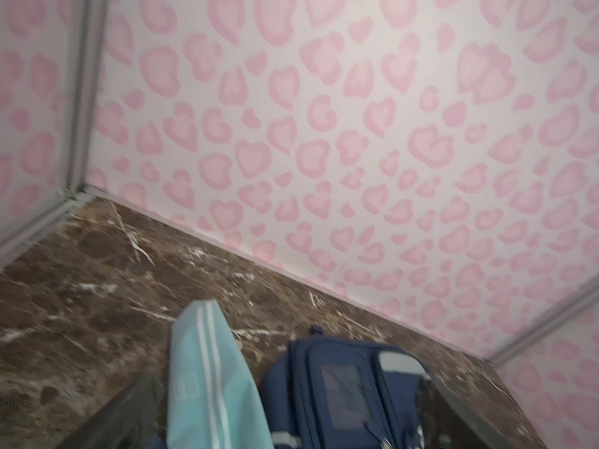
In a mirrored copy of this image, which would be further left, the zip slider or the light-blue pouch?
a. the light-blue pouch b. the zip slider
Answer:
b. the zip slider
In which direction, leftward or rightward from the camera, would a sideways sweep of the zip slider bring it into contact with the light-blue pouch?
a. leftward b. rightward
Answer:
a. leftward
